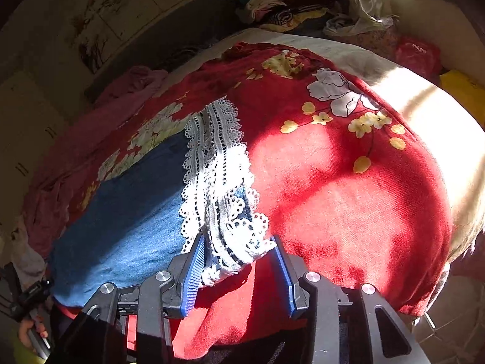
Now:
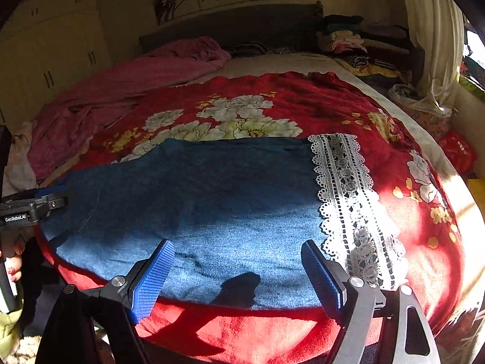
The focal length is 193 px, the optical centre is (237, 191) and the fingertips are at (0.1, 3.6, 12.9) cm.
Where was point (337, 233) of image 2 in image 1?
[191, 212]
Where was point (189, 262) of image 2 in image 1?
[111, 274]
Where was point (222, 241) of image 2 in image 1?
[123, 251]
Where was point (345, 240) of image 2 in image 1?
[198, 217]
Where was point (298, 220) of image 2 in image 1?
[166, 212]
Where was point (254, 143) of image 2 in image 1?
[152, 154]
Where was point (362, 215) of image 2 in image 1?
[210, 182]
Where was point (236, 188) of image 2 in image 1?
[134, 203]
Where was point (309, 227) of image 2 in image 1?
[172, 215]
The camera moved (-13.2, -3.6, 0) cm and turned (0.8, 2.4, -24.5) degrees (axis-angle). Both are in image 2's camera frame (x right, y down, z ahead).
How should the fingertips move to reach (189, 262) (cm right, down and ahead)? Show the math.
Match in image 1: (111, 274)
Lens distortion: too large to triangulate
Depth ≈ 16.2 cm
Right of the camera ≈ -4.3 cm
Down from the camera ≈ 6.4 cm
From the fingertips = (right, down, depth) − fingertips = (-4.3, 6.4, 16.2) − (0.1, 3.6, 12.9) = (-4.4, 2.8, 3.3) cm
Between the fingers? no
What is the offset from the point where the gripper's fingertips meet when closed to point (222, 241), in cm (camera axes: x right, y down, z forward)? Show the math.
Match in image 1: (123, 251)
Lens distortion: too large to triangulate
Depth ≈ 17.2 cm
Right of the camera = (x − centre x) × depth ÷ focal length = (222 − 237) × 17.2 ÷ 193 = -1.3 cm
Down from the camera = (y − centre y) × depth ÷ focal length = (241 − 191) × 17.2 ÷ 193 = 4.5 cm
From the fingertips = (right, down, depth) − fingertips = (-1.3, 4.5, 17.2) − (0.1, 3.6, 12.9) = (-1.4, 0.9, 4.3) cm
Between the fingers? no
